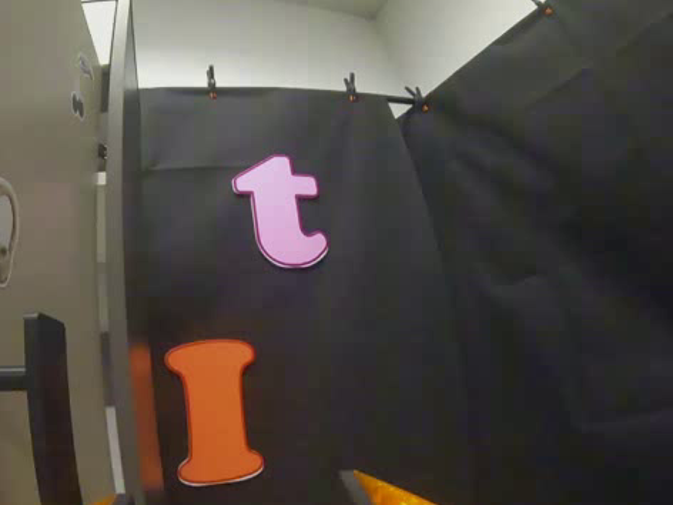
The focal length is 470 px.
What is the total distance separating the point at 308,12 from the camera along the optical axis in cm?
197.2

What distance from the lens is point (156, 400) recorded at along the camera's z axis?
2.368 ft

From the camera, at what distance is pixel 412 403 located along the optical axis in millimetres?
890

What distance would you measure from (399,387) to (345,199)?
1.558 feet

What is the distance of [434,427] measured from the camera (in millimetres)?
883

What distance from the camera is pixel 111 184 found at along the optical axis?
36.5 centimetres

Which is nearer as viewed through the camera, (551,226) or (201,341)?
(201,341)

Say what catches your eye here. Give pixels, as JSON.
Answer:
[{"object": "dark bar handle", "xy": [47, 415]}]

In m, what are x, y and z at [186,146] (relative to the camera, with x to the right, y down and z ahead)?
(-0.318, -0.272, 0.941)

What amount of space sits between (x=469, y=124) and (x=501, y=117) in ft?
0.351

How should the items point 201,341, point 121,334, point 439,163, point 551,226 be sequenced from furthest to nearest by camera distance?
point 439,163 → point 551,226 → point 201,341 → point 121,334

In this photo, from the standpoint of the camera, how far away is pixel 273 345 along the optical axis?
2.759ft

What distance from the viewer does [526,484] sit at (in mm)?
775

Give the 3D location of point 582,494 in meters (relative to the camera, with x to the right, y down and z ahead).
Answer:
(0.524, 0.495, 0.688)

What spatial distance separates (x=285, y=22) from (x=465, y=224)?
58.15 inches

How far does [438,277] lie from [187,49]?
1.398 metres

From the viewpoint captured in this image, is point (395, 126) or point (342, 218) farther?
point (395, 126)

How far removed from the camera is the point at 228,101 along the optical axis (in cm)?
104.4
